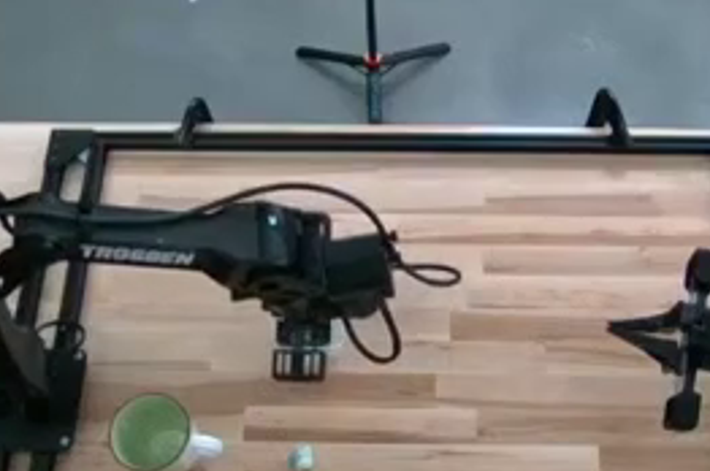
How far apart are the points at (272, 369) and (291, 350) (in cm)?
2.9
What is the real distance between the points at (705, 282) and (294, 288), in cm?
42.6
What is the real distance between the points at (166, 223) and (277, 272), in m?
0.101
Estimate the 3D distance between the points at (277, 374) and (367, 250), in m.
0.193
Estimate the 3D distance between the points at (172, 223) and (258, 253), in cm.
7.6
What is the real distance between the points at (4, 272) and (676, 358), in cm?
63.9
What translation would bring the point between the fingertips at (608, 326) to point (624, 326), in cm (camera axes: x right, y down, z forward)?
1.4, -0.1, -1.1
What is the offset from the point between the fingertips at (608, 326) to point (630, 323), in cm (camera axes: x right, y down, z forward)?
2.0, -0.4, -1.2
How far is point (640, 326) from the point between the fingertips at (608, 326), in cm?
3.4
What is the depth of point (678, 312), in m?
0.885
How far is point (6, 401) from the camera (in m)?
0.910
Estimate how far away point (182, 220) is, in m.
0.725
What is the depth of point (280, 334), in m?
0.939
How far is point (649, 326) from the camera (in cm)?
90.4
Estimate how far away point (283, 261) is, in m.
0.736
